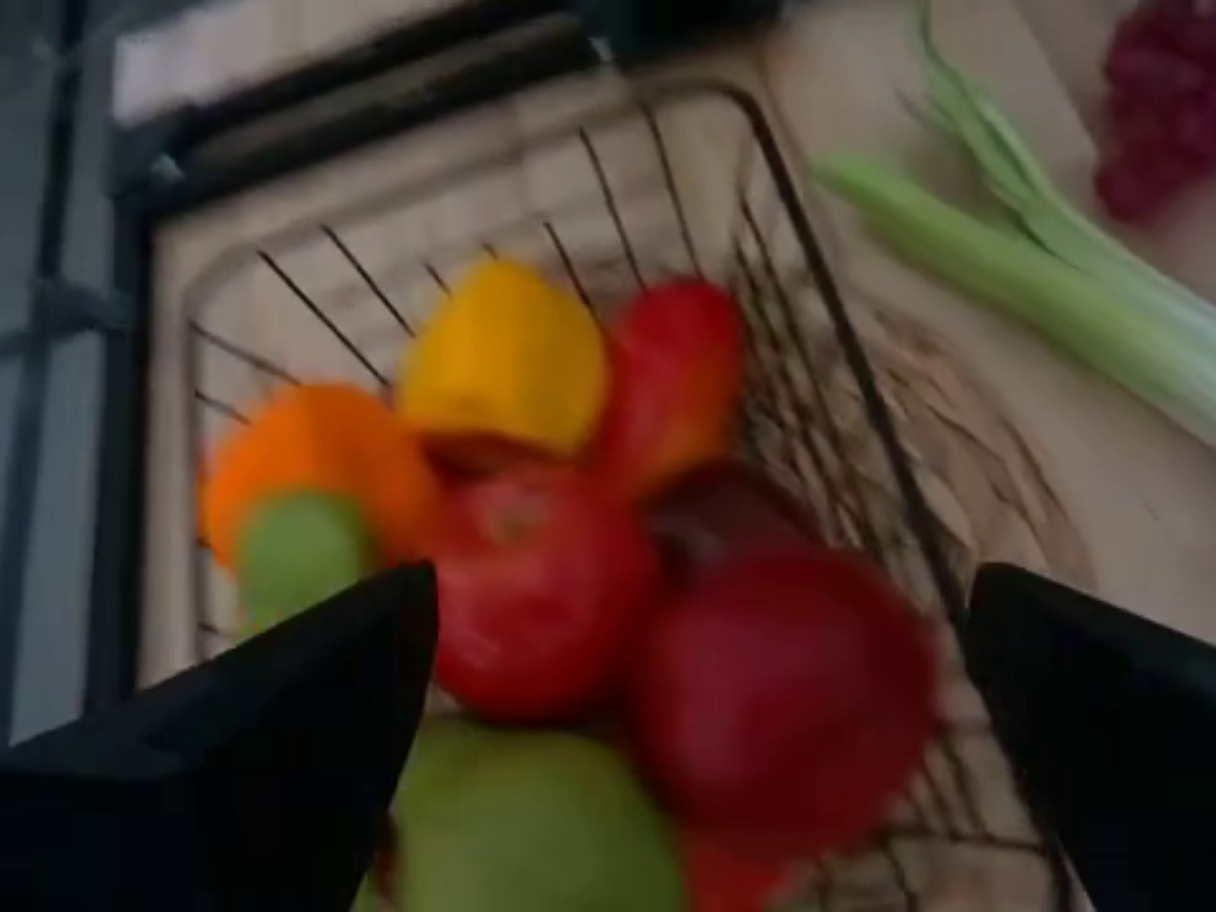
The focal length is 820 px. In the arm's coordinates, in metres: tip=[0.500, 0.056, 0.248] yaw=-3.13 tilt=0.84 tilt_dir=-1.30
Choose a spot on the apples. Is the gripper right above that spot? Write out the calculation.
Apples: at (781, 690)
Spot straight below the gripper: (798, 711)
Offset right in the picture ≈ -0.003 m
Offset up in the picture ≈ 0.005 m
Picture right, in the arm's axes = (cos(yaw), sin(yaw)) = (cos(-3.13), sin(-3.13)) = (-1.000, -0.012)
Picture up, in the arm's axes = (-sin(yaw), cos(yaw)) = (0.012, -1.000)
Move = offset right * picture right + offset up * picture up = -0.003 * (-1.000, -0.012) + 0.005 * (0.012, -1.000) = (0.003, -0.005) m
New position = tip + move = (0.500, 0.056) + (0.003, -0.005) = (0.503, 0.051) m
Distance to move = sqrt(0.003^2 + (-0.005)^2) = 0.006 m
Lined up (within 0.02 m)? 0.006 < 0.02, so yes
